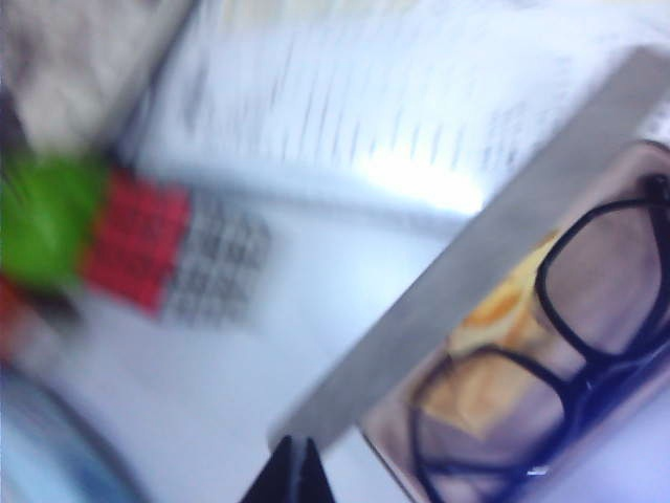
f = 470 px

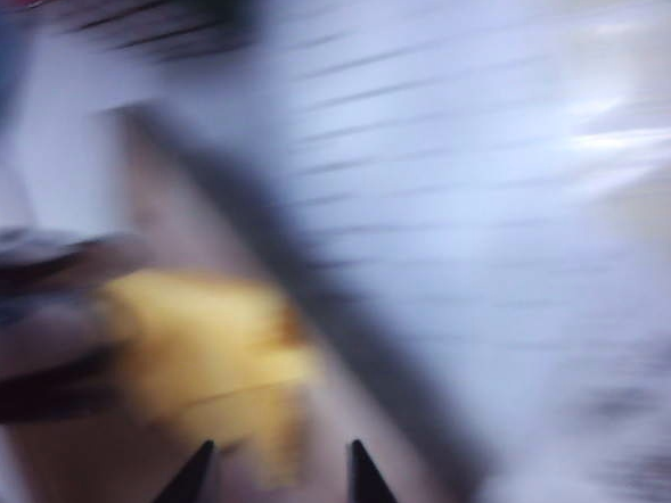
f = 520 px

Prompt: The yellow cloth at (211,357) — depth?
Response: 16.7 cm

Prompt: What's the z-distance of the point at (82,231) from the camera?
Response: 25.2 cm

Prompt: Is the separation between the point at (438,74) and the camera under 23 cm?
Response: yes

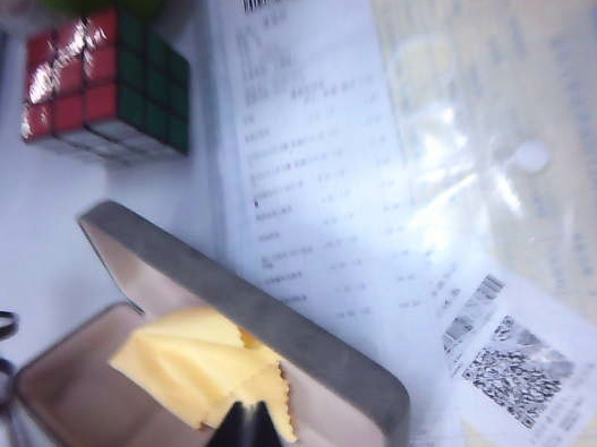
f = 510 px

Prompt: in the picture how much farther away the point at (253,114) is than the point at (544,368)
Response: 6.8 cm

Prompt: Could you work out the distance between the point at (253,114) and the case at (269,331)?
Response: 11.8 cm

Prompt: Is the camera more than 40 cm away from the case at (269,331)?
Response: no

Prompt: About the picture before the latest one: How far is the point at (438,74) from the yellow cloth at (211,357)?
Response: 11.1 cm

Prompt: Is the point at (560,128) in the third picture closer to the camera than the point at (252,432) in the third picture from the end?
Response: yes

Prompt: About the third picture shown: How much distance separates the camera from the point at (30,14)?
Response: 33.0 cm

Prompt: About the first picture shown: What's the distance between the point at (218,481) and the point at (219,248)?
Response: 11.5 cm

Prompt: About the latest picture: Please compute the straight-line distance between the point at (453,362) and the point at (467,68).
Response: 12.1 cm

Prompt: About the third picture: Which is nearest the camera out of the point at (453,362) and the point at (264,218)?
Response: the point at (453,362)

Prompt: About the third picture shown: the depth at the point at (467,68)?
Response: 21.7 cm

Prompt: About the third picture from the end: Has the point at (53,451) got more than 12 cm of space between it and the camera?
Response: yes

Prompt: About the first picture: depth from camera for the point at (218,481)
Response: 23.6 cm

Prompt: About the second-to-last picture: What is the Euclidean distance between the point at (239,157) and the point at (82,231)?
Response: 10.6 cm

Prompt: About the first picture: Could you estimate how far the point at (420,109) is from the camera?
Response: 21.9 cm

